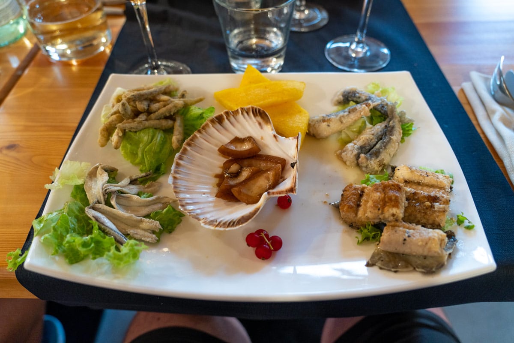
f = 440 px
How far would I have to move to get from the surface at (323,50) to the scallop shell at pixel (211,161) in a straight line?
Answer:
In the real scene, the surface at (323,50) and the scallop shell at pixel (211,161) are separated by 23.6 cm, point to point.
How far off is the surface at (333,188) from whoever took this picture?
Answer:
In camera coordinates, the surface at (333,188) has a depth of 36.4 cm.
Which of the yellow polenta slice at pixel (260,94) and the surface at (335,270) is at the greater distance from the camera?
Answer:
Of the yellow polenta slice at pixel (260,94) and the surface at (335,270), the one sitting further away is the yellow polenta slice at pixel (260,94).
